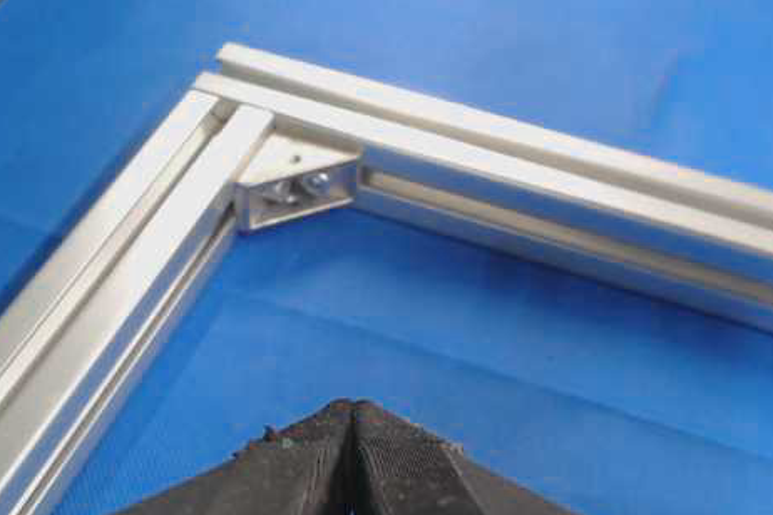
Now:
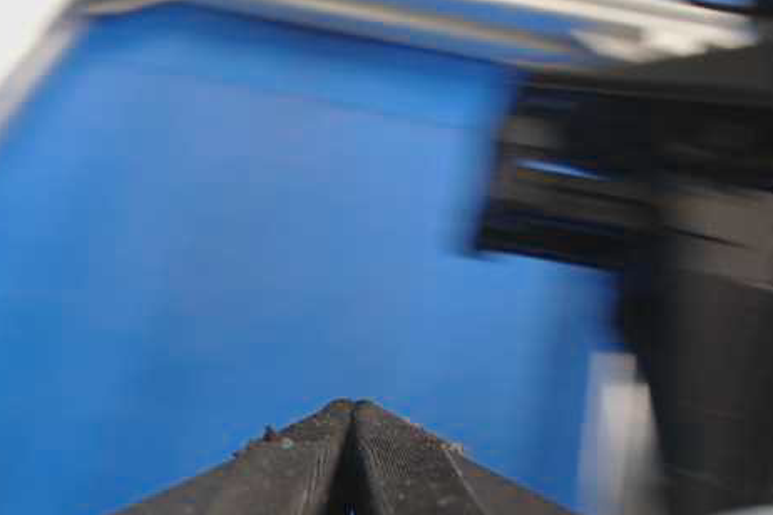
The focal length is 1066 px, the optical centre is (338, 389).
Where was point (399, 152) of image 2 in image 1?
[693, 510]
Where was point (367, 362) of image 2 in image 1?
out of view
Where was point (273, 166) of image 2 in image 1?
out of view
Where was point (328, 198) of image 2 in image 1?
out of view
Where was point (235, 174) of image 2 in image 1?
out of view
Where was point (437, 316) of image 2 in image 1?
out of view
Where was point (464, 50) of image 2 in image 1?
out of view
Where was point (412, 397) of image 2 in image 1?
out of view
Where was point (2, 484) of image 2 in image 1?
out of view
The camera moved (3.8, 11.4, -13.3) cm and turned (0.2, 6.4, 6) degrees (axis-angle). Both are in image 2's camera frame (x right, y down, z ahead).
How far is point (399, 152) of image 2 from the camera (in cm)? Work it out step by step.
In image 1: (693, 510)
Lens distortion: small
Corrected for the turn = (693, 510) rotated by (-0.2, -6.4, -6) degrees = (576, 479)
Disparity in y = 479 - 152 = 327 px
Pixels from centre = 479 - 389 = 90 px
Depth = (focal length * move down - pixels from centre * move ahead) / disparity = (1066 * 11.4 - 90 * (-13.3)) / 327 = (12152.4 - (-1197)) / 327 = 13349.4 / 327 = 40.8 cm
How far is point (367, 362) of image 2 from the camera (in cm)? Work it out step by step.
In image 1: out of view, so can't triangulate
Depth ~ 33.9 cm
